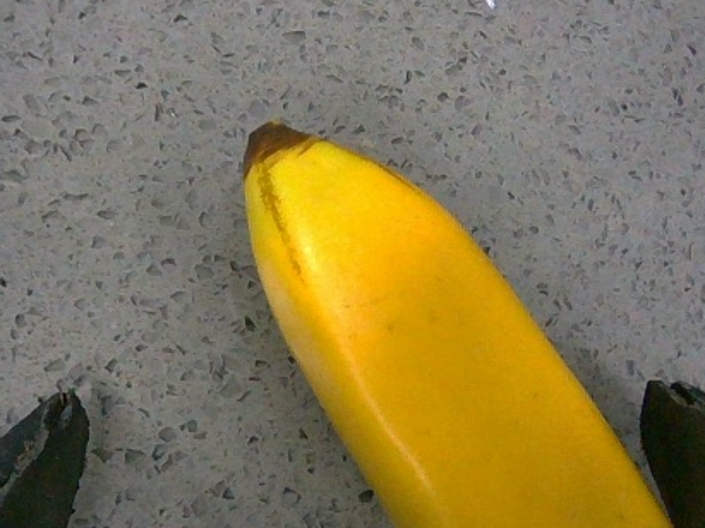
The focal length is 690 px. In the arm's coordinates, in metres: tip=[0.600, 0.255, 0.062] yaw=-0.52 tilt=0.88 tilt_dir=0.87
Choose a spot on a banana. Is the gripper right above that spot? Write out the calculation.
Banana: at (458, 398)
Going straight down, the gripper lands at: (339, 404)
Offset right in the image ≈ 0.015 m
Offset up in the image ≈ 0.000 m
Image right, in the arm's axes = (cos(yaw), sin(yaw)) = (cos(-0.52), sin(-0.52)) = (0.868, -0.497)
Image up, in the arm's axes = (-sin(yaw), cos(yaw)) = (0.497, 0.868)
Move = offset right × image right + offset up × image up = 0.015 × (0.868, -0.497) + 0.000 × (0.497, 0.868) = (0.013, -0.007) m
Target = tip + move = (0.600, 0.255) + (0.013, -0.007) = (0.613, 0.248) m
Length of the move = √(0.013² + (-0.007)²) = 0.015 m
Lined up (within 0.02 m)? 0.015 < 0.02, so yes
